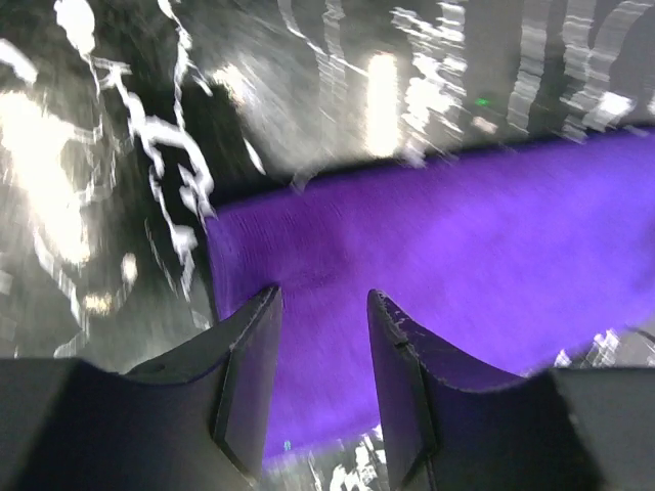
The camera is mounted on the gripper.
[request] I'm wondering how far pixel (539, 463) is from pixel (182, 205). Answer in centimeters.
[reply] 12.8cm
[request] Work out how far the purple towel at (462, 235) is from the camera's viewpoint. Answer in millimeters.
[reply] Approximately 173mm.
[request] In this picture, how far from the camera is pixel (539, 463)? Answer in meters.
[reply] It's roughly 0.035m from the lens.
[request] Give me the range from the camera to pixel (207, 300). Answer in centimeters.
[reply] Depth: 15.8cm.
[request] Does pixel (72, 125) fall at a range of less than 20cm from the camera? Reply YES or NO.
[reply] YES
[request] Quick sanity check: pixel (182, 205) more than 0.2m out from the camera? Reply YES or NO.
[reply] NO
